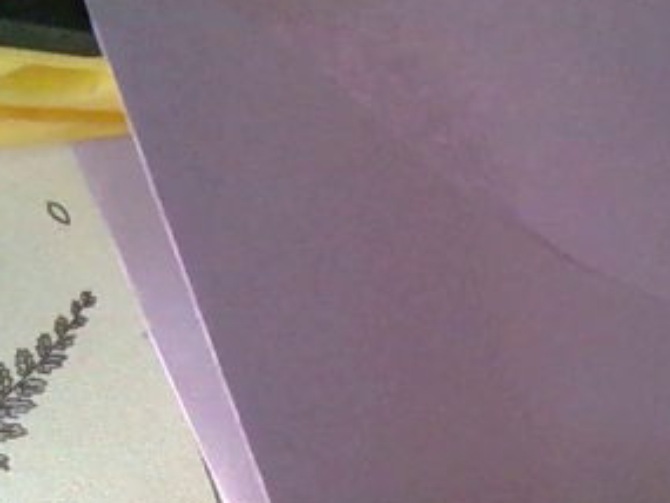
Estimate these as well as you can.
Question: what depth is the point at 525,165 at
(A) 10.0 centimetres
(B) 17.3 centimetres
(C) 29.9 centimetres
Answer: (A) 10.0 centimetres

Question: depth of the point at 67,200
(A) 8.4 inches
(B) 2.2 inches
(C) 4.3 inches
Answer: (C) 4.3 inches

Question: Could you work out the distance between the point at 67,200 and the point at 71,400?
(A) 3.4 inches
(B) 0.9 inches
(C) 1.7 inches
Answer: (B) 0.9 inches

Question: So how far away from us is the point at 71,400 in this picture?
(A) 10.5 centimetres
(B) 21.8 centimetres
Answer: (A) 10.5 centimetres

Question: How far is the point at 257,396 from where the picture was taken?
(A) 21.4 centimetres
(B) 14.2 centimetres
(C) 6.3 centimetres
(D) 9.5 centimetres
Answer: (D) 9.5 centimetres

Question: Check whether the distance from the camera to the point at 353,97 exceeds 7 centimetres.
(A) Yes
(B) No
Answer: (A) Yes

